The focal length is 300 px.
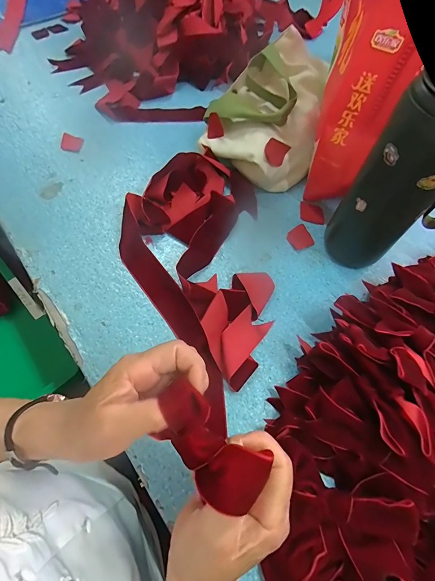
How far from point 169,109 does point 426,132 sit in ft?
1.528

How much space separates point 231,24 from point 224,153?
13.79 inches

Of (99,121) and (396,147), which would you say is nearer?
(396,147)

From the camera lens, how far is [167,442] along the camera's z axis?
0.299m

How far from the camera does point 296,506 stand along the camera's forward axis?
26.7 cm

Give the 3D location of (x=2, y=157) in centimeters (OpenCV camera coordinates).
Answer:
(-33.8, -21.0, 47.7)

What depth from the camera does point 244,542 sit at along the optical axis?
0.626 ft

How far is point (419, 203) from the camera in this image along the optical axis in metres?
0.303

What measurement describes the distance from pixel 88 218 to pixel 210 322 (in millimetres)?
237

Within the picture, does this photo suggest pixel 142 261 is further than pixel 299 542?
Yes

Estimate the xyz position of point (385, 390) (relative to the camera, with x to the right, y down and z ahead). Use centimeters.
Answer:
(14.8, 8.8, 26.7)

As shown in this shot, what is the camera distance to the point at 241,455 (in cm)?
19.2

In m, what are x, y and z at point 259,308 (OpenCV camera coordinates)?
(0.051, 0.021, 0.367)

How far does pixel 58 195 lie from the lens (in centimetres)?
44.1

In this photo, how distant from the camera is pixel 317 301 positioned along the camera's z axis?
38.3cm

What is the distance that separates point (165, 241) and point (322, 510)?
0.338 m

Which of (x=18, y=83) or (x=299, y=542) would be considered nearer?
(x=299, y=542)

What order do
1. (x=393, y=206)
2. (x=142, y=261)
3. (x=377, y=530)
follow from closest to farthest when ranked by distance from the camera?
1. (x=377, y=530)
2. (x=393, y=206)
3. (x=142, y=261)

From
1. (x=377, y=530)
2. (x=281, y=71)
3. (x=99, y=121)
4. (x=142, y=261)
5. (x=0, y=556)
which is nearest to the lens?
(x=0, y=556)

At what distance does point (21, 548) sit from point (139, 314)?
8.61 inches

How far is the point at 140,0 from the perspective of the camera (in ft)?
1.949

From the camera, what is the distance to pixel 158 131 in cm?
52.2

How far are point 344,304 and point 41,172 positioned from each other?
0.470 m
